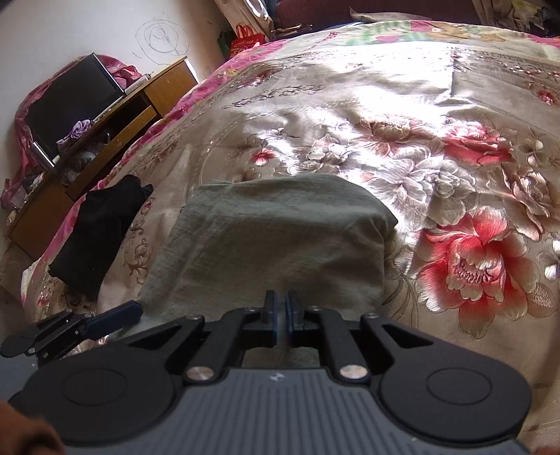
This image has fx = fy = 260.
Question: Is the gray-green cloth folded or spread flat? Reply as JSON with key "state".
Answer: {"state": "folded"}

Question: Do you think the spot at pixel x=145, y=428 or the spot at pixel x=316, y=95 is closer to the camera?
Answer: The spot at pixel x=145, y=428

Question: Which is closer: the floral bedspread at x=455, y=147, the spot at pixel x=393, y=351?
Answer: The spot at pixel x=393, y=351

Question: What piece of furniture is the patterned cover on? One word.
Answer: Bed

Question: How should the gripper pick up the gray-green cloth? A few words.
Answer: Pinch an edge gently and lift.

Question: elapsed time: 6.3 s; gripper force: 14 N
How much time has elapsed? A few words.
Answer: 6.3 seconds

